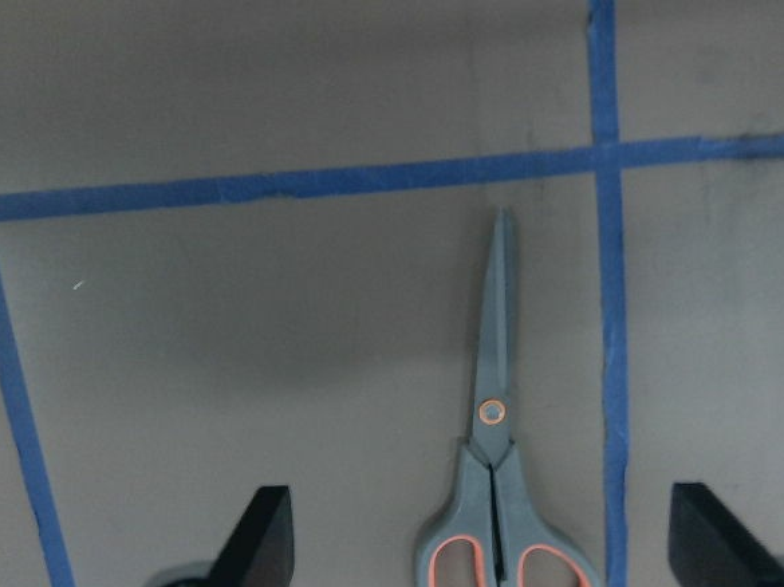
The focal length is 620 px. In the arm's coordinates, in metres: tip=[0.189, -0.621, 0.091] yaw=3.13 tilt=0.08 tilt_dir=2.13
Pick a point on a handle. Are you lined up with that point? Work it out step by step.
Handle: at (524, 535)
Going straight down, the gripper lands at: (448, 422)
Error right in the picture ≈ 0.032 m
Error up in the picture ≈ -0.047 m
Picture right, in the arm's axes = (cos(yaw), sin(yaw)) = (cos(3.13), sin(3.13)) = (-1.000, 0.012)
Picture up, in the arm's axes = (-sin(yaw), cos(yaw)) = (-0.012, -1.000)
Move = error right × picture right + error up × picture up = 0.032 × (-1.000, 0.012) + (-0.047) × (-0.012, -1.000) = (-0.031, 0.047) m
New position = tip + move = (0.189, -0.621) + (-0.031, 0.047) = (0.158, -0.574) m
Length of the move = √((-0.031)² + 0.047²) = 0.056 m
Lined up (within 0.02 m)? 0.056 ≥ 0.02, so no
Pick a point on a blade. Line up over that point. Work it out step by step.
Blade: at (492, 434)
Going straight down, the gripper lands at: (448, 422)
Error right in the picture ≈ 0.017 m
Error up in the picture ≈ -0.003 m
Picture right, in the arm's axes = (cos(yaw), sin(yaw)) = (cos(3.13), sin(3.13)) = (-1.000, 0.012)
Picture up, in the arm's axes = (-sin(yaw), cos(yaw)) = (-0.012, -1.000)
Move = error right × picture right + error up × picture up = 0.017 × (-1.000, 0.012) + (-0.003) × (-0.012, -1.000) = (-0.017, 0.003) m
New position = tip + move = (0.189, -0.621) + (-0.017, 0.003) = (0.172, -0.618) m
Length of the move = √((-0.017)² + 0.003²) = 0.017 m
Lined up already (within 0.02 m)? 0.017 < 0.02, so yes
